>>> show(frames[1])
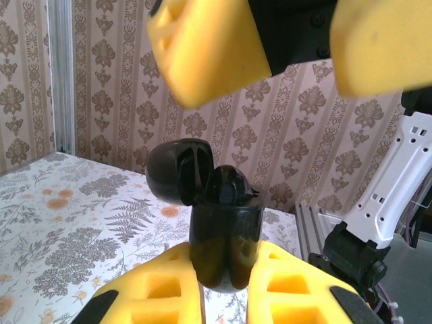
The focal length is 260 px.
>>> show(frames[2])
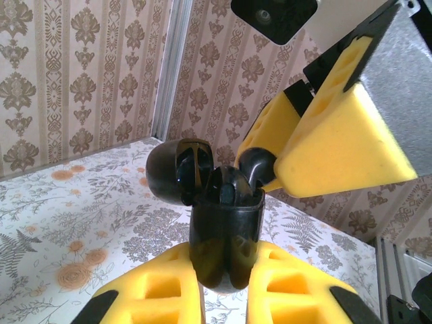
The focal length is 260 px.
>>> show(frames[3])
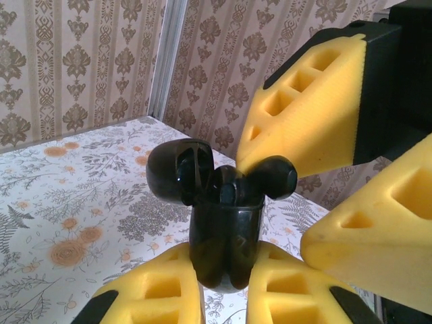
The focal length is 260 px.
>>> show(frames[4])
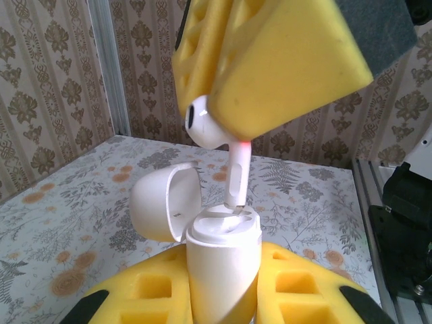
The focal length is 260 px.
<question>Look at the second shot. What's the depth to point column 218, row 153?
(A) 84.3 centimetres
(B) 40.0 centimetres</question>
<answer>(A) 84.3 centimetres</answer>
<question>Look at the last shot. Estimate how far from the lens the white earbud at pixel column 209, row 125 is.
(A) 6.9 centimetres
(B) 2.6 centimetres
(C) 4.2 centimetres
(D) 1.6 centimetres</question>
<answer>(A) 6.9 centimetres</answer>
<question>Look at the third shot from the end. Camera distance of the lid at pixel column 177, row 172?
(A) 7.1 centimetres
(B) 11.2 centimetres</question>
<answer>(A) 7.1 centimetres</answer>
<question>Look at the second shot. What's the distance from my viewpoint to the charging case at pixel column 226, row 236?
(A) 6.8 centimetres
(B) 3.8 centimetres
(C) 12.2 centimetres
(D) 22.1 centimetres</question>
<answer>(A) 6.8 centimetres</answer>
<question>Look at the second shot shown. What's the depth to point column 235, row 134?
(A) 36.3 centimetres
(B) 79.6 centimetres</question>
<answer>(B) 79.6 centimetres</answer>
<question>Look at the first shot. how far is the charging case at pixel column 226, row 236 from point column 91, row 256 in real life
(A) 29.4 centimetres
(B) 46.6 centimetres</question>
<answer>(B) 46.6 centimetres</answer>
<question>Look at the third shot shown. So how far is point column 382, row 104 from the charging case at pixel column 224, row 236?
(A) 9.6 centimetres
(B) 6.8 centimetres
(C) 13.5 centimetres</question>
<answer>(A) 9.6 centimetres</answer>
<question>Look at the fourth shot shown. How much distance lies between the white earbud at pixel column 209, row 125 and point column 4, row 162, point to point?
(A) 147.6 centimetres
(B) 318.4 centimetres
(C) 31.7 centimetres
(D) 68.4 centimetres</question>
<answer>(D) 68.4 centimetres</answer>
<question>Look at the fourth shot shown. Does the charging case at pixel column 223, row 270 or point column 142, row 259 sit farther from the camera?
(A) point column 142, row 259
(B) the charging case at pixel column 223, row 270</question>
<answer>(A) point column 142, row 259</answer>
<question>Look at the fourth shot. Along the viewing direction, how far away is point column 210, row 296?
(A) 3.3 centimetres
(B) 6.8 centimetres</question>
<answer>(B) 6.8 centimetres</answer>
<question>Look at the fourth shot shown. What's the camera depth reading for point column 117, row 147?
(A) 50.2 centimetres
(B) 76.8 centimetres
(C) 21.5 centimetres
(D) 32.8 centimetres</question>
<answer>(B) 76.8 centimetres</answer>
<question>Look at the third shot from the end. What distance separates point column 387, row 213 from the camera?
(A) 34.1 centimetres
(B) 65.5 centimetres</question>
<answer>(B) 65.5 centimetres</answer>
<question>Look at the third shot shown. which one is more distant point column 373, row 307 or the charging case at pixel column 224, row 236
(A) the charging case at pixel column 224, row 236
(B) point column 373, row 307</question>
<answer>(B) point column 373, row 307</answer>
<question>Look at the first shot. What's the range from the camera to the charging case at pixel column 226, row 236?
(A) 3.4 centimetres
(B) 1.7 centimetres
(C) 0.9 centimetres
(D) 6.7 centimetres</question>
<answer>(D) 6.7 centimetres</answer>
